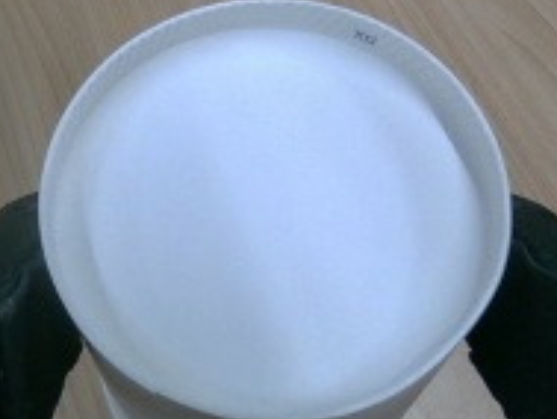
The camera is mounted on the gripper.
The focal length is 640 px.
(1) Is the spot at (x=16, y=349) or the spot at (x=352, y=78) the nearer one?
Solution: spot at (x=16, y=349)
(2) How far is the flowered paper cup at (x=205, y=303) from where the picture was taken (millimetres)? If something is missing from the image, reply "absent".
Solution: absent
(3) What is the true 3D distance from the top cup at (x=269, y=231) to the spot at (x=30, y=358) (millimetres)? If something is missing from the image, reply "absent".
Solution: 32
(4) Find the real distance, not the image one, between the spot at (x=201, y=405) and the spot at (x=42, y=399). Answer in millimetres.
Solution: 21
